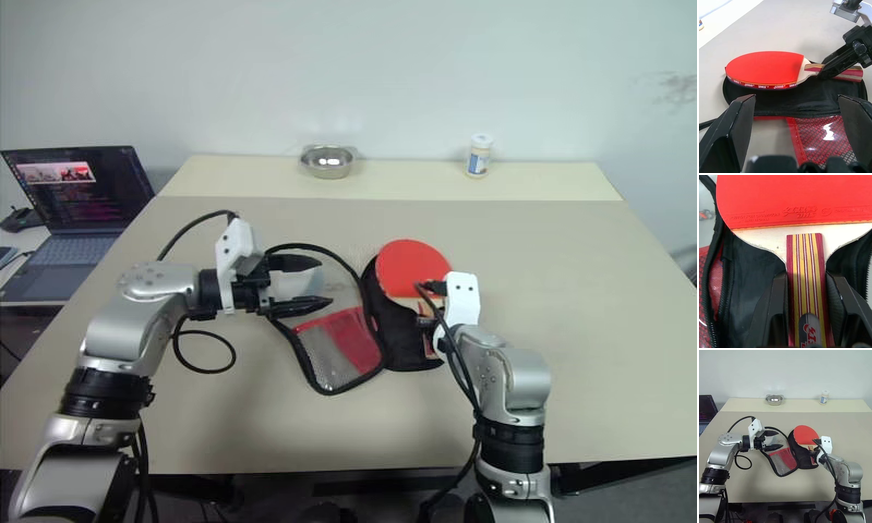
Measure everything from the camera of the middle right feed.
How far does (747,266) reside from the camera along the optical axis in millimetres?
141

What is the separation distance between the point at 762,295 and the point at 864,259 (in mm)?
90

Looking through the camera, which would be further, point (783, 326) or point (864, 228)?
point (864, 228)

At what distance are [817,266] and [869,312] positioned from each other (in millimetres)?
37

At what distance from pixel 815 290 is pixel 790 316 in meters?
0.020

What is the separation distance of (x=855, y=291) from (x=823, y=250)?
35mm

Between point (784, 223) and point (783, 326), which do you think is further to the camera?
point (784, 223)

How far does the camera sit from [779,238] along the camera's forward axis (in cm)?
10.4

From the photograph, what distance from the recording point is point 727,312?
132mm

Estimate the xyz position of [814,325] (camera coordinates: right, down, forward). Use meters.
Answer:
(0.015, 0.032, 0.071)

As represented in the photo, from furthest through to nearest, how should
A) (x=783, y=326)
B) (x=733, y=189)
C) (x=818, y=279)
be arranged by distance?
(x=733, y=189) → (x=818, y=279) → (x=783, y=326)

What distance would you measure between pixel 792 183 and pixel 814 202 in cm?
2.4

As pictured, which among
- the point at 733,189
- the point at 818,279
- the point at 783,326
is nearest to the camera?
the point at 783,326

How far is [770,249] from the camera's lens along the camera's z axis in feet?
0.338

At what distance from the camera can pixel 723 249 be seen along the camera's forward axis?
14.7 cm

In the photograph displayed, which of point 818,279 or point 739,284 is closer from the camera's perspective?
point 818,279

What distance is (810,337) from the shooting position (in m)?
0.069

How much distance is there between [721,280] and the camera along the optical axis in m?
0.138

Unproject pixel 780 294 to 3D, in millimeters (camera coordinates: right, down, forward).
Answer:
(-2, 15, 66)

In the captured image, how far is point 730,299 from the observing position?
0.444ft

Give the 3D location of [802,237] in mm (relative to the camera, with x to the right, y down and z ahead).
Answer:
(12, -17, 97)

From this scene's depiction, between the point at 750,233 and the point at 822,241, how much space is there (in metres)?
0.054

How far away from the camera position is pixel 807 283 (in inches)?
3.22
